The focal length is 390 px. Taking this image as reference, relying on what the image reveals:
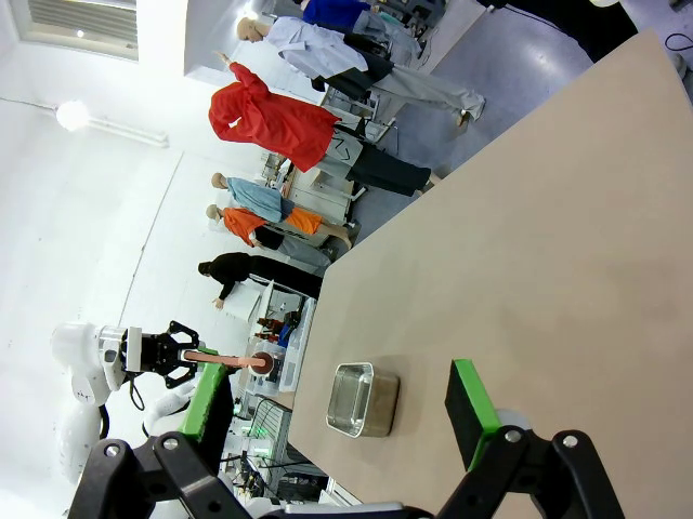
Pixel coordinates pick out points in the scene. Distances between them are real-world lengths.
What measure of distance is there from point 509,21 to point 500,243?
2536 millimetres

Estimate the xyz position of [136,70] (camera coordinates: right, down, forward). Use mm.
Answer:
(-2029, -1893, 3087)

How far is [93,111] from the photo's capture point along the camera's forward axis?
326.4cm

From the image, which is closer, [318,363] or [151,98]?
[318,363]

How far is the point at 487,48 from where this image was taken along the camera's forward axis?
239.9 cm

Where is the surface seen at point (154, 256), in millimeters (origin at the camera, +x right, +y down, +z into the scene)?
(-1838, -97, 3446)

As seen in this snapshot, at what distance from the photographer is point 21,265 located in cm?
287.1

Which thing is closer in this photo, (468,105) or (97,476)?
(97,476)

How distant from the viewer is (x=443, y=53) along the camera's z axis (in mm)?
3195

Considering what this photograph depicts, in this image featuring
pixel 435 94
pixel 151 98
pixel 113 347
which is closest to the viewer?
pixel 113 347

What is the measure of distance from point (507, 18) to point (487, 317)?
2688mm

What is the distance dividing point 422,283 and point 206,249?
335.6cm

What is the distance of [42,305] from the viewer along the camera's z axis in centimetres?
292.7

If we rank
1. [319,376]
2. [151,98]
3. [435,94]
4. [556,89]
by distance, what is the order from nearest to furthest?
[319,376] → [556,89] → [435,94] → [151,98]

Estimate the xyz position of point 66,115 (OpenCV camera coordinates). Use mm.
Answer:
(-2888, -1563, 3100)

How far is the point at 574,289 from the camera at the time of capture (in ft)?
1.161

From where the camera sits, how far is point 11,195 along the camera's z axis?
289.1 centimetres

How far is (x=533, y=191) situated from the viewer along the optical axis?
1.500ft

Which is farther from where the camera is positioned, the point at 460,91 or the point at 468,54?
the point at 468,54

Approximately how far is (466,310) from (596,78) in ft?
1.174

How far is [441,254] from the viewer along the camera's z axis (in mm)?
641

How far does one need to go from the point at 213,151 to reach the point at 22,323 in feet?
8.656

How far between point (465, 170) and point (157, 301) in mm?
3434
